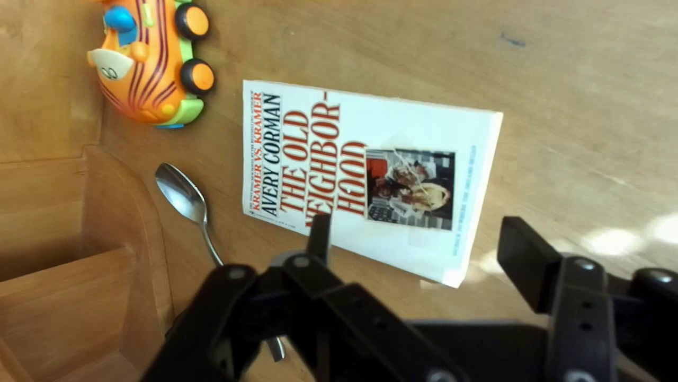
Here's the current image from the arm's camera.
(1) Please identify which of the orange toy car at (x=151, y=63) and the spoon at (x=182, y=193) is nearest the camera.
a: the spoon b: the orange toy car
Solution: b
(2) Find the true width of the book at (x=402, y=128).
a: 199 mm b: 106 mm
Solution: b
